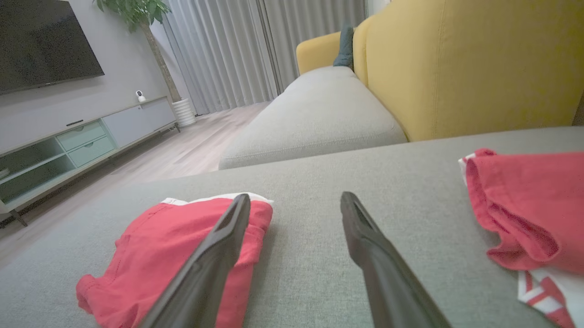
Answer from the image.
checking depth order, pixel x=538, y=259 or the TV cabinet located at x=86, y=136 nearer the camera? Answer in a sentence. -> That's pixel x=538, y=259.
checking depth order, the white ribbed pot located at x=185, y=111 or pixel x=325, y=86 nearer the camera? Answer in a sentence. -> That's pixel x=325, y=86.
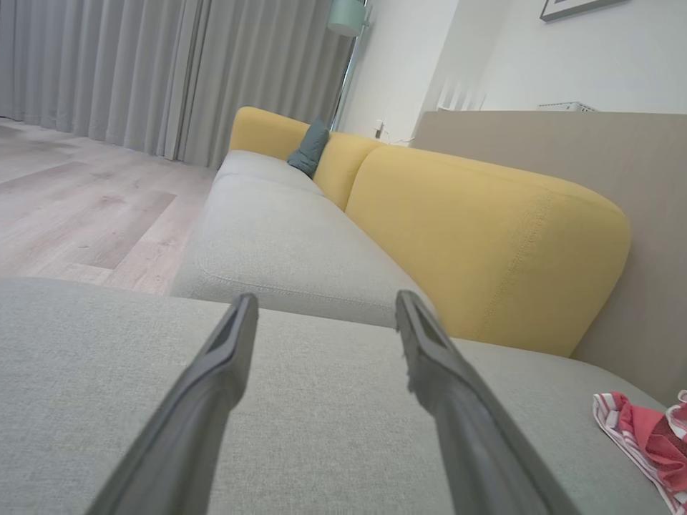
checking depth order, the yellow backrest located at x=481, y=236 or pixel x=427, y=125 nearer the camera? Answer in a sentence. -> That's the yellow backrest located at x=481, y=236.
checking depth order, pixel x=210, y=149 or pixel x=597, y=491 nearer the camera? Answer in a sentence. -> That's pixel x=597, y=491.
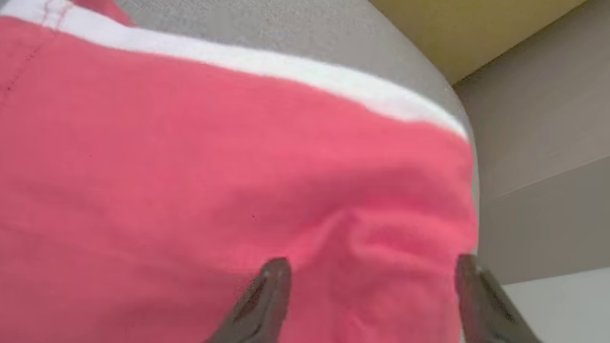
checking depth order, pixel x=134, y=170 or pixel x=152, y=16 nearer the camera? Answer in a sentence. -> That's pixel x=134, y=170.
checking depth order, pixel x=74, y=97 or pixel x=175, y=17 nearer the camera? Answer in a sentence. -> That's pixel x=74, y=97.
